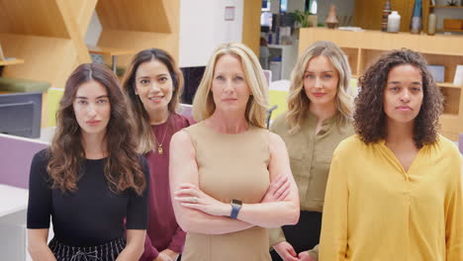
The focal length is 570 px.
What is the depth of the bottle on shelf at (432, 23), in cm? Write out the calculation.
Edge pixels: (432, 12), (431, 35)
Actual size ≈ 30.1 cm
Size in the image = √((432 − 431)² + (35 − 12)²) = 23 px
Distance = focal length × actual size / size in the image = 570 × 30.1 / 23 = 746.0 cm
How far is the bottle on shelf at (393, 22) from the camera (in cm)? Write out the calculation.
Edge pixels: (394, 10), (393, 32)
Actual size ≈ 28.7 cm
Size in the image = √((394 − 393)² + (32 − 10)²) = 22 px
Distance = focal length × actual size / size in the image = 570 × 28.7 / 22 = 743.6 cm
